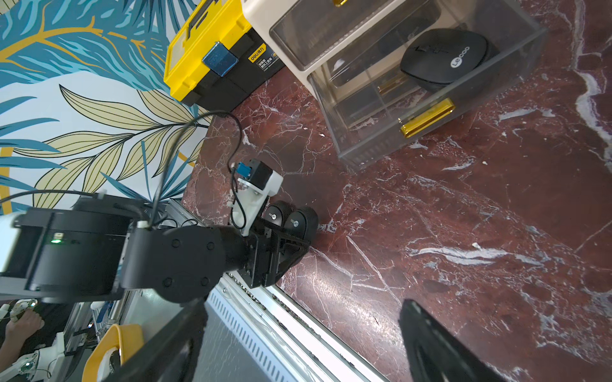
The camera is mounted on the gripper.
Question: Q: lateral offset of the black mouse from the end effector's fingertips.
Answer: 0.151 m to the right

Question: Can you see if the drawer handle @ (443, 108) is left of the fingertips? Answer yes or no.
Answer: no

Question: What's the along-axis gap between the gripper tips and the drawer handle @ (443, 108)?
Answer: approximately 0.154 m

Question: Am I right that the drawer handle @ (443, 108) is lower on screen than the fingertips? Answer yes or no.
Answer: no

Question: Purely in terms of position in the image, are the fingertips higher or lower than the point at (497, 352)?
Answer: higher

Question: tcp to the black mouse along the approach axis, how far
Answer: approximately 0.201 m

